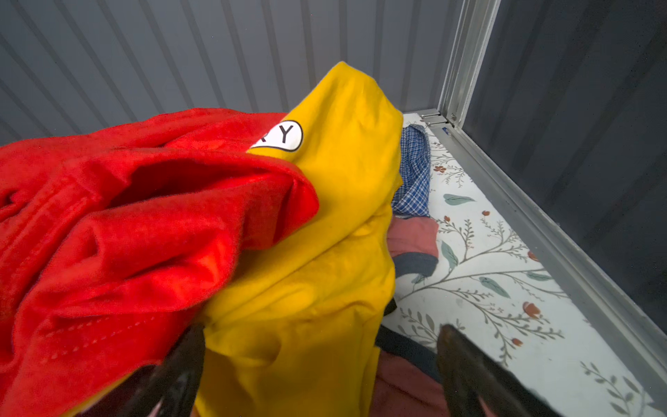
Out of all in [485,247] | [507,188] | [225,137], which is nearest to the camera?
[225,137]

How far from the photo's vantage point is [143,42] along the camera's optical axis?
1.181 ft

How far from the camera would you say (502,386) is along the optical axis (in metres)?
0.063

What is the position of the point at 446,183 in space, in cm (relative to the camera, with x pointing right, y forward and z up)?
(15.4, 28.7, 2.3)

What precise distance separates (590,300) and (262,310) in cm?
28.0

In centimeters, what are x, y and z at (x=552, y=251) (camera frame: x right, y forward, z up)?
(24.2, 24.4, -4.7)

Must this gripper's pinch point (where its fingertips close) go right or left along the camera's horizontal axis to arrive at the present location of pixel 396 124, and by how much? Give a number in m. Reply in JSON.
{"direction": "right", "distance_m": 0.052}

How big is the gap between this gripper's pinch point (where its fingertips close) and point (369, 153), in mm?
102

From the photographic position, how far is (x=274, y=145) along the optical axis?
0.124 meters

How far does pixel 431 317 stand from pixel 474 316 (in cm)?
3.3

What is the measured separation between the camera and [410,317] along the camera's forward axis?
188mm

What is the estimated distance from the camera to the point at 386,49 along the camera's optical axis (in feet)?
1.279

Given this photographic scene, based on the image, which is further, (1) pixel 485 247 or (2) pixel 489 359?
(1) pixel 485 247

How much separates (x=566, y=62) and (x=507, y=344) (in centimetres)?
28.1

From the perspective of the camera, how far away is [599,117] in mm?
227

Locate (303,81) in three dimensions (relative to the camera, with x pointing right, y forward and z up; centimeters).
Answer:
(-3.2, 41.3, 20.1)

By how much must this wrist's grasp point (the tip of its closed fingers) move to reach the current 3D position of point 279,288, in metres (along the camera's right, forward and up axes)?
(-0.018, 0.015, 0.013)

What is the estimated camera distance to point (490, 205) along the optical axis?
0.256m

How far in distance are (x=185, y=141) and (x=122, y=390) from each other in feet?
0.361

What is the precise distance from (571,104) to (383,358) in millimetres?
313

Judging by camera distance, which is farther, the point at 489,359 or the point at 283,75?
the point at 283,75

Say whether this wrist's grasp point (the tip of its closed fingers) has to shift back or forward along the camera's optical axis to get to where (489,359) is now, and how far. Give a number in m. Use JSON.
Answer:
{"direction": "back", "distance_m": 0.022}

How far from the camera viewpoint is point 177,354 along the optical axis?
0.246 ft

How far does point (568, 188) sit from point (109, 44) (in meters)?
0.647

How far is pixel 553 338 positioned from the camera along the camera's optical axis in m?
0.167

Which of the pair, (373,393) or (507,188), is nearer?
(373,393)

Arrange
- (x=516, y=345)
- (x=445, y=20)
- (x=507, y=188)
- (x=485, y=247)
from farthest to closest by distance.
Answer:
(x=445, y=20) → (x=507, y=188) → (x=485, y=247) → (x=516, y=345)
